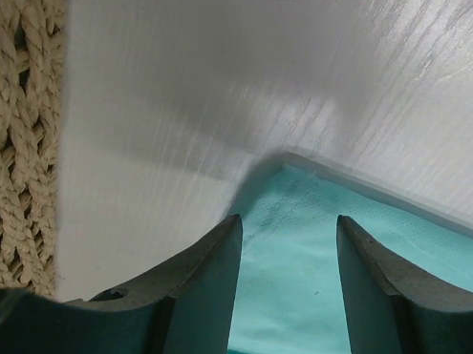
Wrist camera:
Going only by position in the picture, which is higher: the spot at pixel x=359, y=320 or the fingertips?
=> The fingertips are higher in the picture.
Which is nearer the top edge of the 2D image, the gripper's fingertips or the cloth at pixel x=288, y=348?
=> The gripper's fingertips are nearer the top of the 2D image than the cloth at pixel x=288, y=348.
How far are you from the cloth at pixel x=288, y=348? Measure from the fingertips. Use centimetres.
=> Around 15.4 cm, I'd say.
